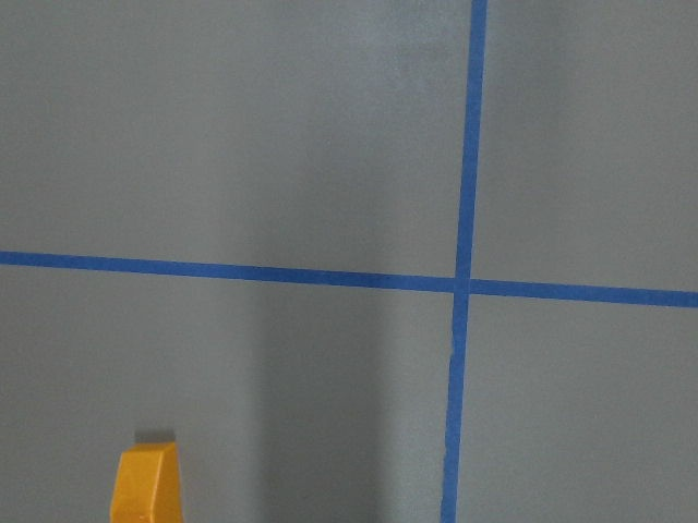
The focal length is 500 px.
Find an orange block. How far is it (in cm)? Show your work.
Pixel: (146, 489)
Endpoints: (116, 482), (179, 482)
Span in the image = 179 - 116 = 63 px
True span ~ 4.2 cm
Distance from the camera = focal length * true span / span in the image = 500 * 4.2 / 63 = 33.3 cm
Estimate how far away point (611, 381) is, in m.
0.323
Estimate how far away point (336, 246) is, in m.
0.346
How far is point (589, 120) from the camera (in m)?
0.323
